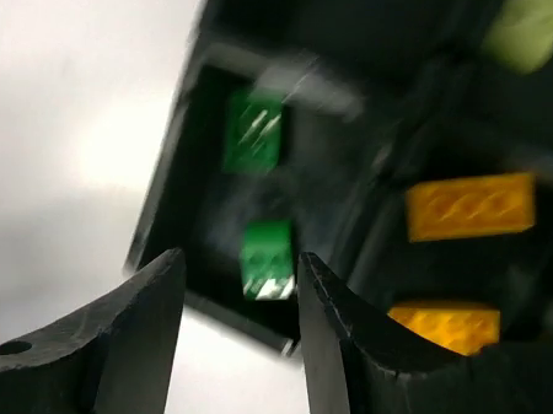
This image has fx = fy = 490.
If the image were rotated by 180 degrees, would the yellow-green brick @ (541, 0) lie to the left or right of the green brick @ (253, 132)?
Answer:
Left.
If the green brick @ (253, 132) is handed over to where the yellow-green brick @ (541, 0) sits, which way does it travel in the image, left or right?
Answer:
Right.
